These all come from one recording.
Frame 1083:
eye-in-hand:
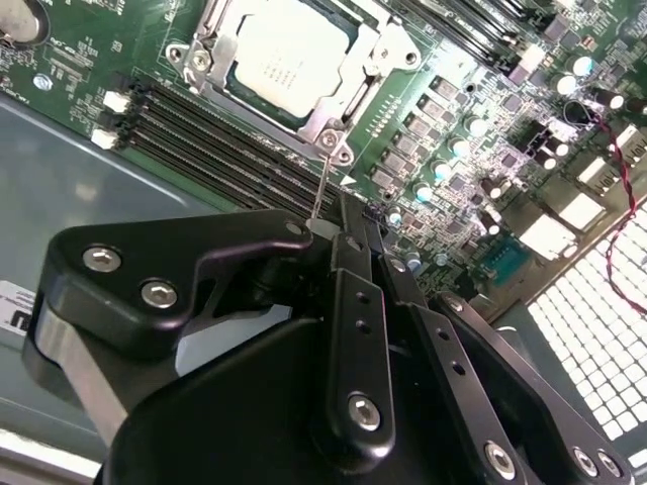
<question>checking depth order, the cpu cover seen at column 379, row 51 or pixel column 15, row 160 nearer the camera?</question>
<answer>the cpu cover seen at column 379, row 51</answer>
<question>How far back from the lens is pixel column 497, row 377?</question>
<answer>0.098 m</answer>
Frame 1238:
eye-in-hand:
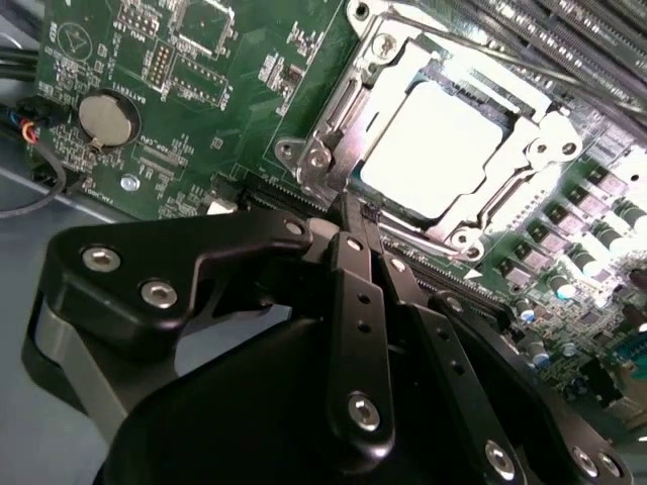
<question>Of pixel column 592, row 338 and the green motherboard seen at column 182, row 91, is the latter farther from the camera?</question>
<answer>no</answer>
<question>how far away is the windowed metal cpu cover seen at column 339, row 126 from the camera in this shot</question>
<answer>0.148 m</answer>
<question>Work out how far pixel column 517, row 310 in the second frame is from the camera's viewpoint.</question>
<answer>0.191 m</answer>
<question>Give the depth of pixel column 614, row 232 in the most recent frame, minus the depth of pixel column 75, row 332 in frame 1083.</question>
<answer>0.100 m</answer>
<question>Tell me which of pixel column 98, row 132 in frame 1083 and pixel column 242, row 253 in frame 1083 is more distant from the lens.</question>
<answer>pixel column 98, row 132 in frame 1083</answer>
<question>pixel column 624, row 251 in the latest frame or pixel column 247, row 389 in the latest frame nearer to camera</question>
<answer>pixel column 247, row 389 in the latest frame</answer>
